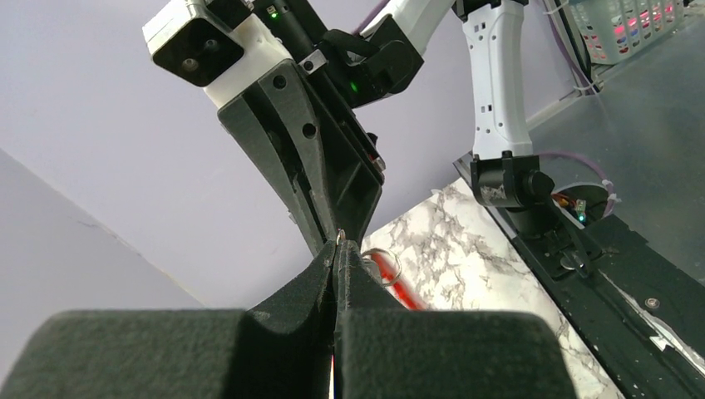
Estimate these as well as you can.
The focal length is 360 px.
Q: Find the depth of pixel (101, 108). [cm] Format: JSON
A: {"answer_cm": 71.3}
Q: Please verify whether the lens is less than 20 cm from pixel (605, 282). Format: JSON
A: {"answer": false}
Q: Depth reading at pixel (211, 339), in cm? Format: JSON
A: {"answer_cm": 3.2}
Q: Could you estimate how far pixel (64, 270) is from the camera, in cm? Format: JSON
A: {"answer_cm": 70.1}
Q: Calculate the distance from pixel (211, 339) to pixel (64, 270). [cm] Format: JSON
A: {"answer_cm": 88.1}
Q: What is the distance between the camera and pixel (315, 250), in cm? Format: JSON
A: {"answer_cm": 19.1}
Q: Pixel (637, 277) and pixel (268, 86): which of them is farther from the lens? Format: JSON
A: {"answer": "pixel (637, 277)"}
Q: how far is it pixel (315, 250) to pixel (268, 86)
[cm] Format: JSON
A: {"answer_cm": 9.6}
